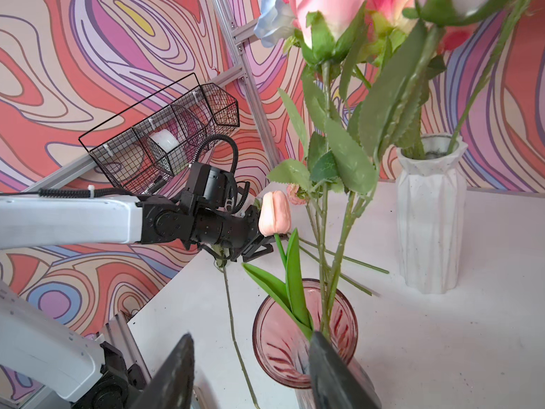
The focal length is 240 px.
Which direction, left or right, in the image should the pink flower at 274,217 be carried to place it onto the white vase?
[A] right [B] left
[A] right
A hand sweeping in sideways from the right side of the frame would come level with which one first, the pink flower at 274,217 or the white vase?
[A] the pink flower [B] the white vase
[B] the white vase
